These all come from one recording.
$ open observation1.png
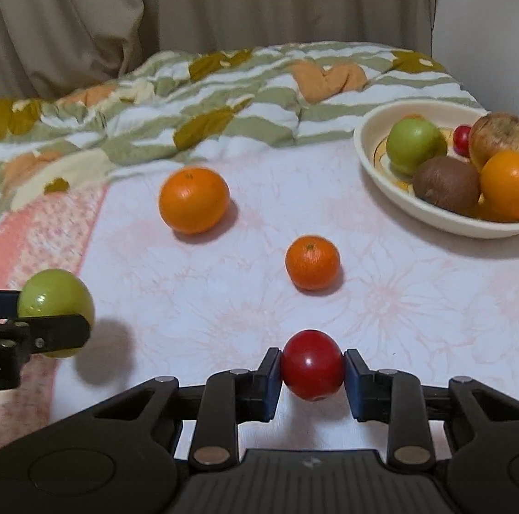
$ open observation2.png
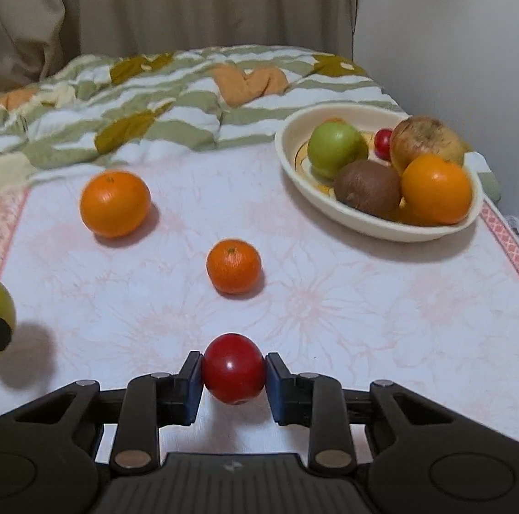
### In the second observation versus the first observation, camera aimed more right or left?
right

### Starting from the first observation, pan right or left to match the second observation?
right

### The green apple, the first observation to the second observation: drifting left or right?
left

